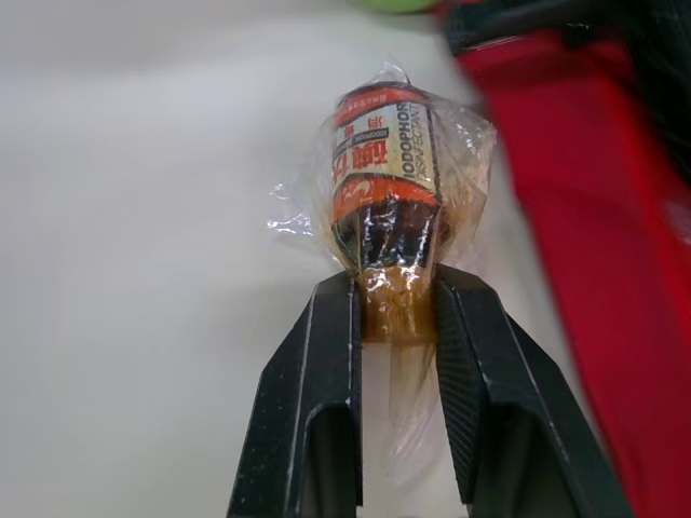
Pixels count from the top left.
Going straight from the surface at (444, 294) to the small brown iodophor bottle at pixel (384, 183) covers 30 mm.
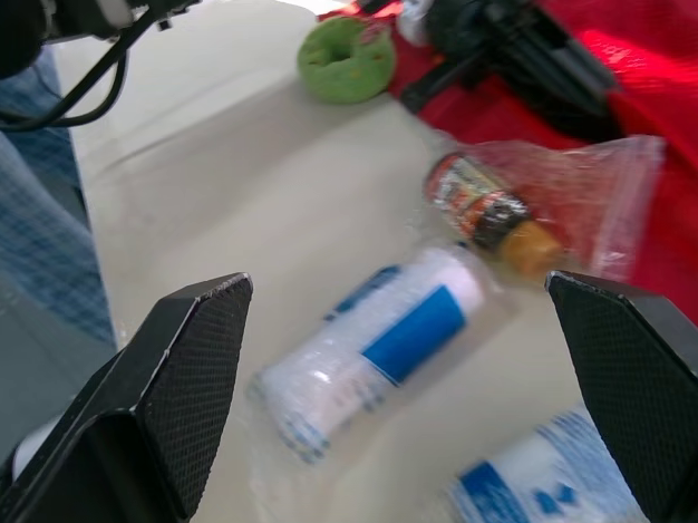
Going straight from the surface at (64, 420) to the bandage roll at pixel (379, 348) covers 125 mm.
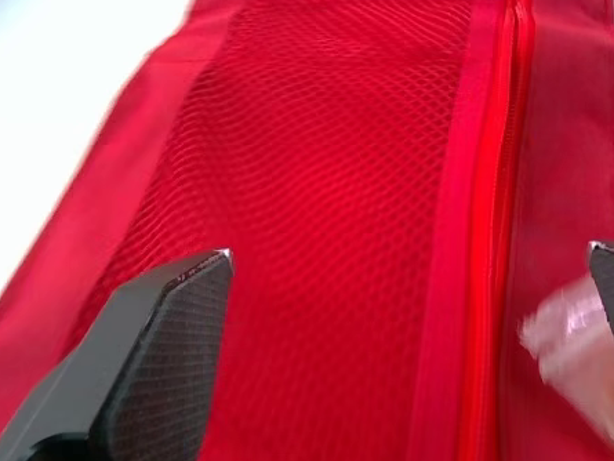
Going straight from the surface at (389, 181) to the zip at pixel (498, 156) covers 33 mm.
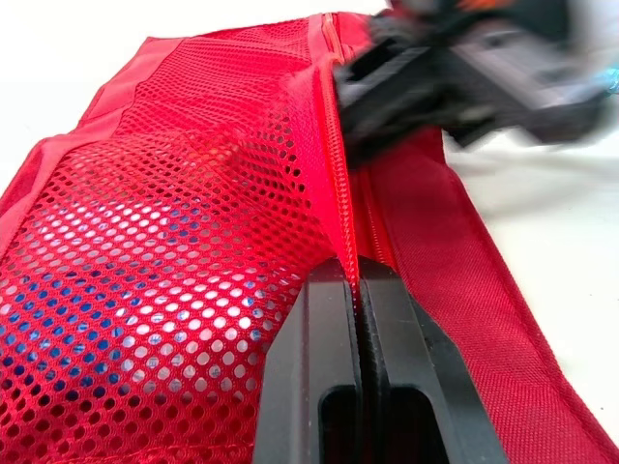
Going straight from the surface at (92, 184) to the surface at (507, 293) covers 147 mm.
